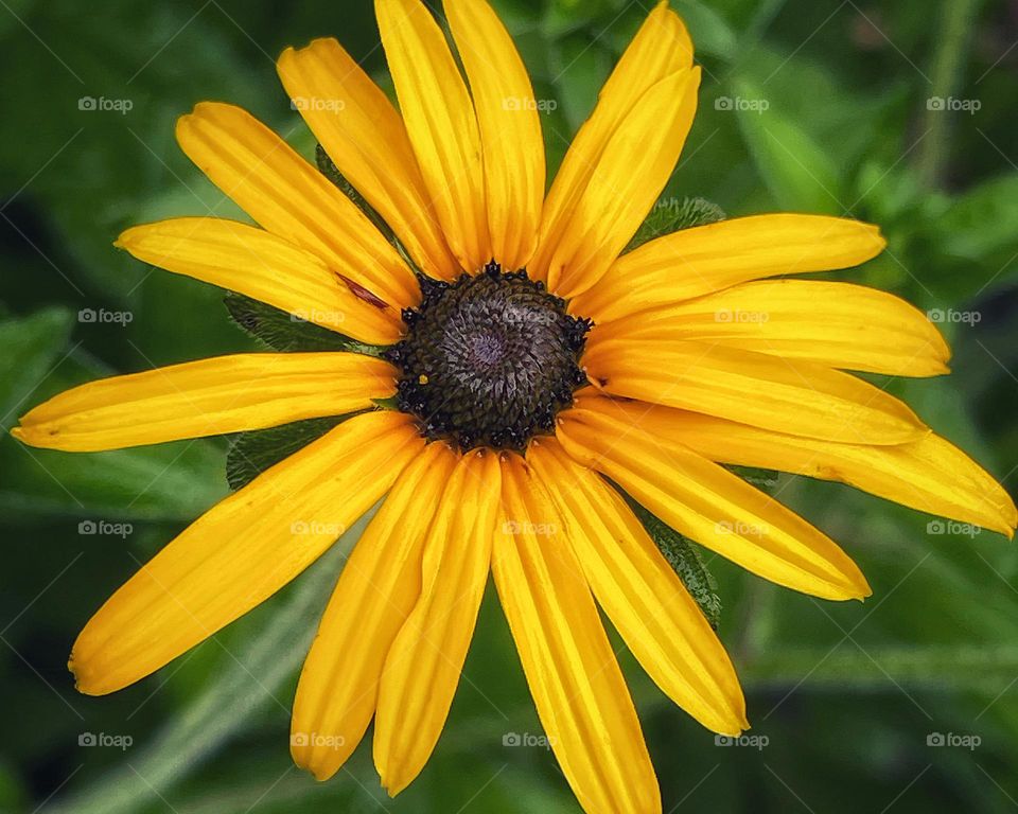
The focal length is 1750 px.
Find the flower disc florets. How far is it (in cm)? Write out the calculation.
Pixel: (489, 359)
Opposite edges: (398, 387), (591, 325)
Size in the image = √((591 − 398)² + (387 − 325)²) = 203 px
True size ≈ 1.8 cm
Depth = focal length × true size ÷ size in the image = 1750 × 1.8 ÷ 203 = 15.5 cm
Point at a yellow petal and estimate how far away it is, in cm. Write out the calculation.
Pixel: (208, 401)
Opposite edges: (14, 432), (392, 372)
Size in the image = √((392 − 14)² + (432 − 372)²) = 383 px
True size ≈ 3.1 cm
Depth = focal length × true size ÷ size in the image = 1750 × 3.1 ÷ 383 = 14.2 cm
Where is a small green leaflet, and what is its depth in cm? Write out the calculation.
Pixel: (288, 329)
Opposite edges: (226, 307), (379, 354)
Size in the image = √((379 − 226)² + (354 − 307)²) = 160 px
True size ≈ 1.4 cm
Depth = focal length × true size ÷ size in the image = 1750 × 1.4 ÷ 160 = 15.3 cm
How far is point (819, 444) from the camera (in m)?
0.144
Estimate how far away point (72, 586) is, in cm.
19.7
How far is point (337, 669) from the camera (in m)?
0.138
